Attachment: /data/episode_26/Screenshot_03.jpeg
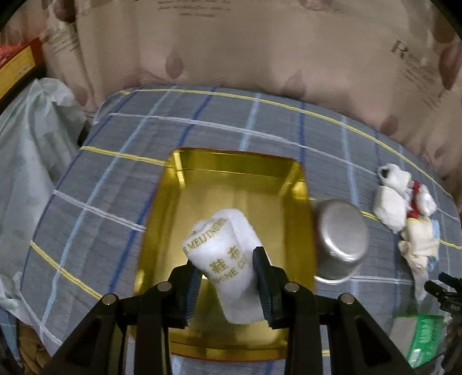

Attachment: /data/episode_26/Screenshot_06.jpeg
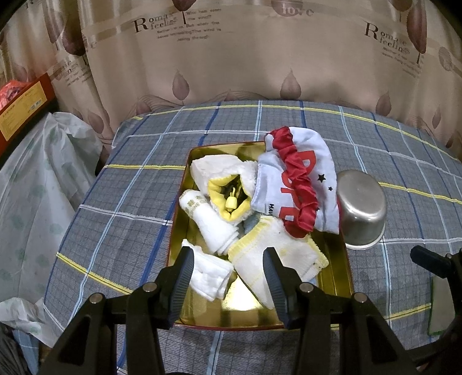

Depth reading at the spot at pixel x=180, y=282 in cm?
8.1 cm
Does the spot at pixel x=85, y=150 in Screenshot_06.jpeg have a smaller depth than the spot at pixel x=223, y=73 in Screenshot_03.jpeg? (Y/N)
N
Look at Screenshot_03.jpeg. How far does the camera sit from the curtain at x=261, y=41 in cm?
28.6 cm
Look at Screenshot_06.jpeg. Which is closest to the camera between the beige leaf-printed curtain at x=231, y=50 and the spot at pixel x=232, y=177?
The spot at pixel x=232, y=177
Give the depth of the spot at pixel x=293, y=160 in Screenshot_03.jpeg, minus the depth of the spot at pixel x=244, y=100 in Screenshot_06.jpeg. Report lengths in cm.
-21.3 cm
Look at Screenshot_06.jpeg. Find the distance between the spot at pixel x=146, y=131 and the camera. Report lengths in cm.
42.4 cm
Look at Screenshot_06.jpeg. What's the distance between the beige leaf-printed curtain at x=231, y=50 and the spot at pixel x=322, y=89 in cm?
23.4 cm
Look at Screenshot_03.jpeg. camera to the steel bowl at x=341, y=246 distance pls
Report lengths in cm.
18.6 cm
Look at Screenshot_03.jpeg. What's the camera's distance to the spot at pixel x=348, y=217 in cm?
20.5 cm
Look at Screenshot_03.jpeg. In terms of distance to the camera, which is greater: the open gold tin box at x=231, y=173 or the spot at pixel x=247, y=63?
The spot at pixel x=247, y=63
